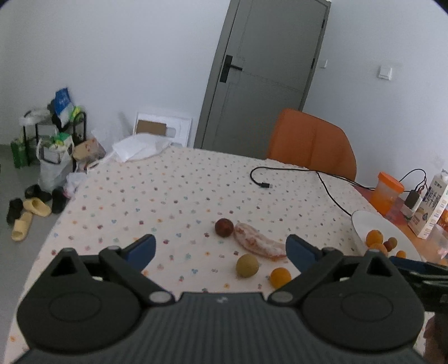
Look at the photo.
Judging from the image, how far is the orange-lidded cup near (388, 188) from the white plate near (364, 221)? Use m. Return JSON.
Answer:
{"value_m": 0.221}
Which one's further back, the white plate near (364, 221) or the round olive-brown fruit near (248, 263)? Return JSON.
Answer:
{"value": "white plate"}
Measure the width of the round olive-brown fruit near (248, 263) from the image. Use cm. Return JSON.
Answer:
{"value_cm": 2.6}
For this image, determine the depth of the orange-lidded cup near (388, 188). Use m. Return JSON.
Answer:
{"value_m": 0.461}
